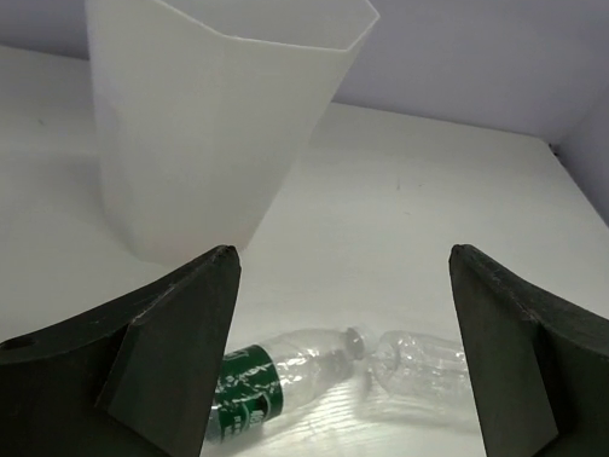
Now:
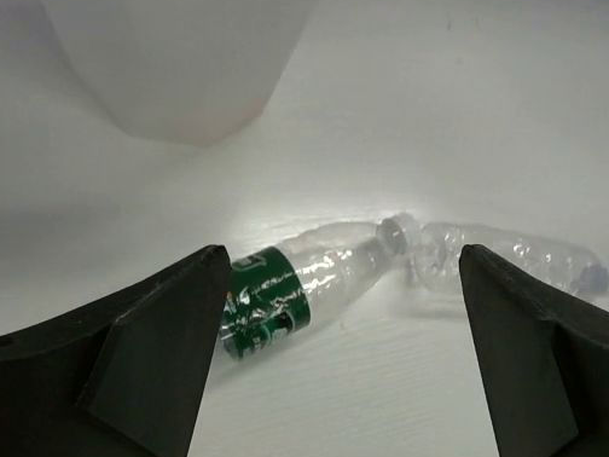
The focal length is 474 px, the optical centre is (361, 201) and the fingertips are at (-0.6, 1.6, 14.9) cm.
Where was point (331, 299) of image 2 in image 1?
[301, 392]
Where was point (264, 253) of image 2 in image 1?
[247, 348]
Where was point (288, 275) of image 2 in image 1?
[267, 365]
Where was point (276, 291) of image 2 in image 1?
[256, 379]
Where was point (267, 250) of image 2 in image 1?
[250, 347]
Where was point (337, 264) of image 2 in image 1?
[308, 361]
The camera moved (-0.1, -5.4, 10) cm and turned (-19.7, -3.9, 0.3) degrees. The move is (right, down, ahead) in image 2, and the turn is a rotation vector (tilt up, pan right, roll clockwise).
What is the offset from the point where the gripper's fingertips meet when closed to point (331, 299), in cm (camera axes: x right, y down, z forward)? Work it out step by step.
Same point in image 1: (301, 392)
Lens distortion: small
With the camera's turn undone = (301, 392) rotated by (19.7, 3.9, -0.3) degrees = (337, 219)
Parallax in y = 219 − 299 = -80 px
Pixels from centre = 219 − 201 = 18 px
Depth = (focal length × move down − pixels from centre × move ahead) ÷ parallax = (474 × (-5.4) − 18 × 10) ÷ (-80) = (-2559.6 − 180) ÷ (-80) = -2739.6 ÷ (-80) = 34.2 cm
Right of the camera = (x − centre x) × depth ÷ focal length = (331 − 361) × 34.2 ÷ 474 = -2.2 cm
Down from the camera = (y − centre y) × depth ÷ focal length = (299 − 201) × 34.2 ÷ 474 = 7.1 cm
Offset = (right, down, depth) − fingertips = (-2.2, 7.1, 34.2) − (-0.6, 1.6, 14.9) = (-1.6, 5.5, 19.3) cm
Would the fingertips close on that exact spot? no
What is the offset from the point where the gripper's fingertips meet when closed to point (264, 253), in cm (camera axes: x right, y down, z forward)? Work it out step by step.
Same point in image 1: (247, 348)
Lens distortion: small
With the camera's turn undone = (247, 348) rotated by (19.7, 3.9, -0.3) degrees = (285, 180)
Parallax in y = 180 − 253 = -73 px
Pixels from centre = 180 − 201 = -21 px
Depth = (focal length × move down − pixels from centre × move ahead) ÷ parallax = (474 × (-5.4) − (-21) × 10) ÷ (-73) = (-2559.6 − (-210)) ÷ (-73) = -2349.6 ÷ (-73) = 32.2 cm
Right of the camera = (x − centre x) × depth ÷ focal length = (264 − 361) × 32.2 ÷ 474 = -6.6 cm
Down from the camera = (y − centre y) × depth ÷ focal length = (253 − 201) × 32.2 ÷ 474 = 3.5 cm
Offset = (right, down, depth) − fingertips = (-6.6, 3.5, 32.2) − (-0.6, 1.6, 14.9) = (-6.0, 1.9, 17.3) cm
Would the fingertips close on that exact spot? no
